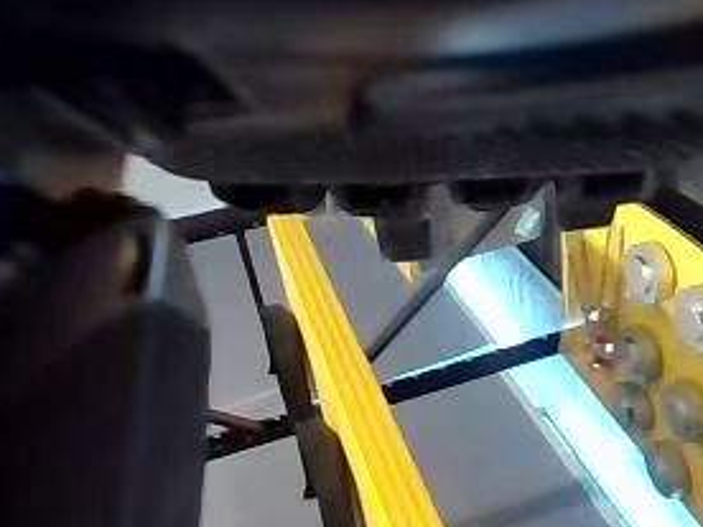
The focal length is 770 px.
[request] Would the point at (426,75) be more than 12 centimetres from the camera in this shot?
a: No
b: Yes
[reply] a: No
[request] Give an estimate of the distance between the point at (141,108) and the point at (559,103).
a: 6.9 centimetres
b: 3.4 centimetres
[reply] b: 3.4 centimetres
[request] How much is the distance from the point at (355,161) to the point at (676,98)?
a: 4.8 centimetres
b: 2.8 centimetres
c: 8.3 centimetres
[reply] b: 2.8 centimetres
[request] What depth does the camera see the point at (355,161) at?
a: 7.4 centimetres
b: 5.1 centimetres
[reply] a: 7.4 centimetres
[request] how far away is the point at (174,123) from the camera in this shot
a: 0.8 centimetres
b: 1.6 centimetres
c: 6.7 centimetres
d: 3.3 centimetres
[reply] c: 6.7 centimetres
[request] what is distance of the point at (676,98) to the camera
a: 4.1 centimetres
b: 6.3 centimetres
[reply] b: 6.3 centimetres
